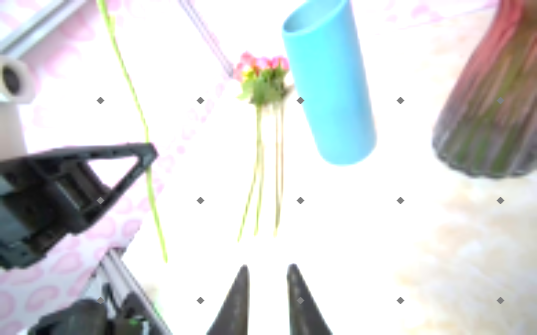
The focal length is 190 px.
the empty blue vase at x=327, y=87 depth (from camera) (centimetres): 21.3
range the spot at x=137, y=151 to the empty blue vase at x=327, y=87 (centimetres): 20.6
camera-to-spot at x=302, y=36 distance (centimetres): 18.0
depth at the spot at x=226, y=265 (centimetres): 34.6
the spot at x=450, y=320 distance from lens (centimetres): 19.0
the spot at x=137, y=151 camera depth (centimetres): 17.7
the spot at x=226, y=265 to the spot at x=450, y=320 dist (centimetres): 30.5
